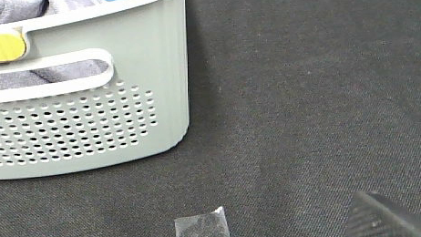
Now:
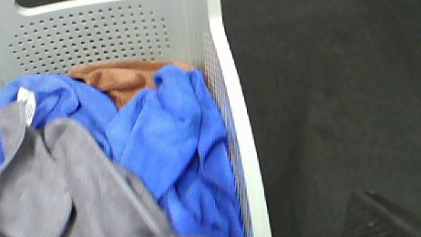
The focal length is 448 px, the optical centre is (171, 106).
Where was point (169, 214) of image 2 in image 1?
hidden
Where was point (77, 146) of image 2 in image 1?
out of view
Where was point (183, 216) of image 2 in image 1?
hidden
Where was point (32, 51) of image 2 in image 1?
out of view
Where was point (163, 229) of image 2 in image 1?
hidden
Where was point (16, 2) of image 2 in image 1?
out of view
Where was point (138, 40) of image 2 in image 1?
out of view
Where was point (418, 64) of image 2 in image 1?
out of view
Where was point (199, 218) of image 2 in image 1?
hidden
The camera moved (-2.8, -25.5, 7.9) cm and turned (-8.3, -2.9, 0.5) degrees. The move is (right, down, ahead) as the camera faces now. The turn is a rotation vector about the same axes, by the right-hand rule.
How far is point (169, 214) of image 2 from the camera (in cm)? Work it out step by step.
Match in image 1: hidden, so can't triangulate
Depth ≈ 37.7 cm
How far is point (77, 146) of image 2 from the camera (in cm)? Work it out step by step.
Match in image 1: out of view, so can't triangulate
Depth ≈ 39.3 cm
